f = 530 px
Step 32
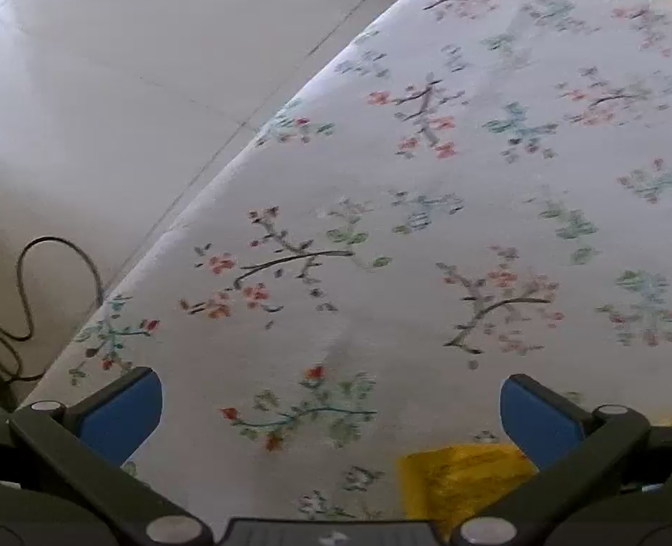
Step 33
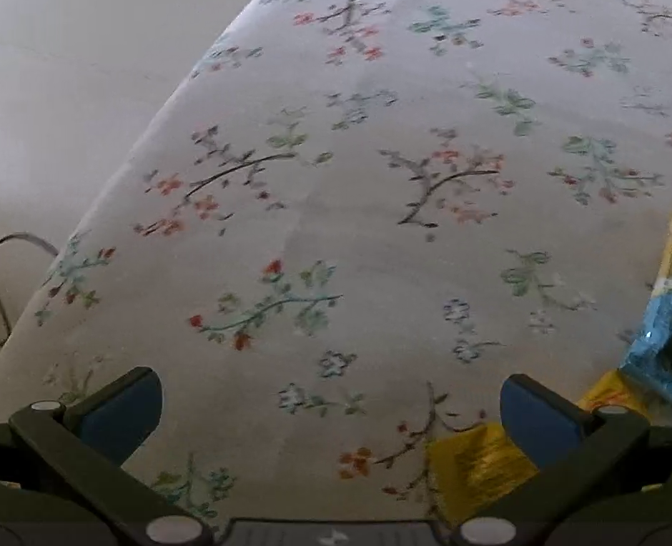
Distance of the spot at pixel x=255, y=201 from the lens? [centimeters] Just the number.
20.3

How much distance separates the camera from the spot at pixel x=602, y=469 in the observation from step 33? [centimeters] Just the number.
7.2

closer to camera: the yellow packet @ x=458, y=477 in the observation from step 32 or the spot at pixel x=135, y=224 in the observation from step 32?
yellow packet @ x=458, y=477 in the observation from step 32

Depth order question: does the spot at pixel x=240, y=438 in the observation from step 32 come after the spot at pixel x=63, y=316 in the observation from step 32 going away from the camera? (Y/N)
N.

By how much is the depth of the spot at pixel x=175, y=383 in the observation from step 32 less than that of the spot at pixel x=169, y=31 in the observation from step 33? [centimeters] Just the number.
45.9

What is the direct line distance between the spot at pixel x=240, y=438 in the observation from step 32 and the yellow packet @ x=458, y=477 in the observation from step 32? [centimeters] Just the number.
7.6

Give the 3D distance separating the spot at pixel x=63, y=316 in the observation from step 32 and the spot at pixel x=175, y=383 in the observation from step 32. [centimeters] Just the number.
36.6

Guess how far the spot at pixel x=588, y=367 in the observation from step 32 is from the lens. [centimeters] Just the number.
19.4

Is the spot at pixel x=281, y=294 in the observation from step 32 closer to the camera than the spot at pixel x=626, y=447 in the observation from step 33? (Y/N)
N.

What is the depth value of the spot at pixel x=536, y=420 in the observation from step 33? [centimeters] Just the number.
11.5

